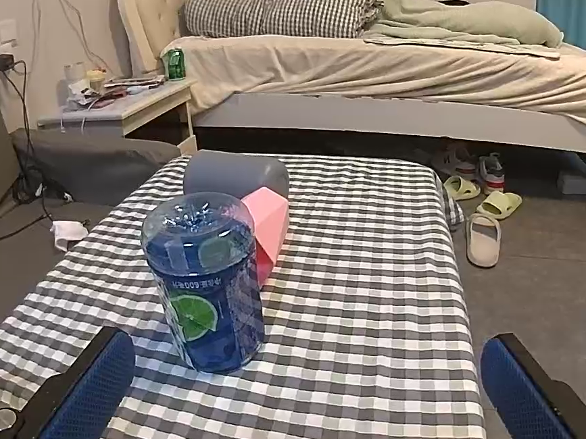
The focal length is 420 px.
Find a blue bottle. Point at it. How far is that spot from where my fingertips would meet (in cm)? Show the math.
Where the fingertips would meet: at (311, 326), depth ≈ 12.9 cm
Blue bottle: at (199, 244), depth ≈ 23.2 cm
Forward = object depth - fingertip depth = 23.2 - 12.9 = 10.3 cm
Right of the fingertips ≈ -6.3 cm
Down from the fingertips ≈ -1.8 cm
Straight-line distance = sqrt(forward^2 + right^2 + down^2) = sqrt(10.3^2 + (-6.3)^2 + (-1.8)^2) = 12.2 cm
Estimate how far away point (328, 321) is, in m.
0.318
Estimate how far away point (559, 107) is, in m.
1.300
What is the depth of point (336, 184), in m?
0.535
